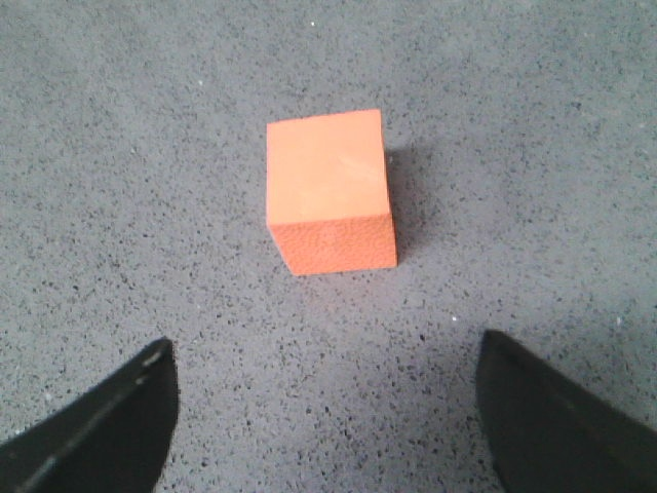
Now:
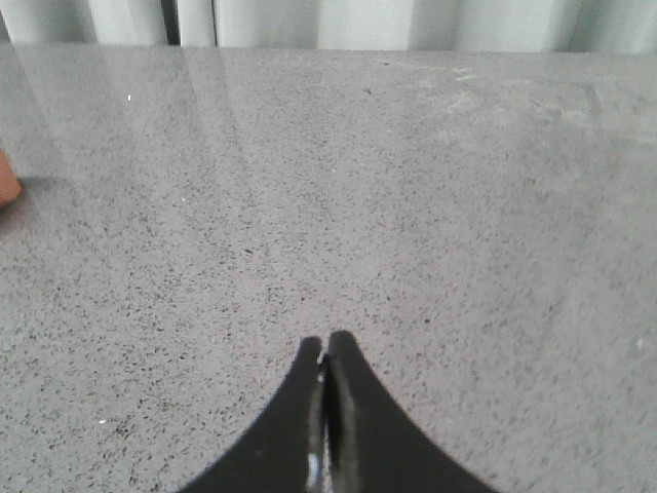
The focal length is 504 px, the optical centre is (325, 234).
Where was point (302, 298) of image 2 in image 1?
[321, 353]
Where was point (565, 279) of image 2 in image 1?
[631, 268]
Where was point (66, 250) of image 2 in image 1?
[40, 329]
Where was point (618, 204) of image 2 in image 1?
out of view
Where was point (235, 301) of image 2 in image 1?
[246, 371]
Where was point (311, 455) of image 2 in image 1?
on the gripper
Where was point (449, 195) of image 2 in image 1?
[472, 154]
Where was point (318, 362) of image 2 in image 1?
on the gripper
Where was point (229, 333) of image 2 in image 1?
[248, 419]
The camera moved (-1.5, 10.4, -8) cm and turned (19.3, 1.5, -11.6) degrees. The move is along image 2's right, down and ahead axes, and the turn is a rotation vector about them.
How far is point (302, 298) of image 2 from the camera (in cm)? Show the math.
In image 1: (321, 353)
Lens distortion: small
Corrected for the turn = (321, 353) rotated by (-19.3, -1.5, 11.6) degrees = (260, 550)
Disparity in y = 550 - 298 = 252 px
Pixels from centre = 550 - 234 = 316 px
Depth = (focal length * move down - pixels from centre * move ahead) / disparity = (504 * 10.4 - 316 * (-8)) / 252 = (5241.6 - (-2528)) / 252 = 7769.6 / 252 = 30.8 cm
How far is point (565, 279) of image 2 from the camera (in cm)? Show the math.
In image 1: (631, 268)
Lens distortion: small
Corrected for the turn = (631, 268) rotated by (-19.3, -1.5, 11.6) degrees = (612, 515)
Disparity in y = 515 - 279 = 236 px
Pixels from centre = 515 - 234 = 281 px
Depth = (focal length * move down - pixels from centre * move ahead) / disparity = (504 * 10.4 - 281 * (-8)) / 236 = (5241.6 - (-2248)) / 236 = 7489.6 / 236 = 31.7 cm
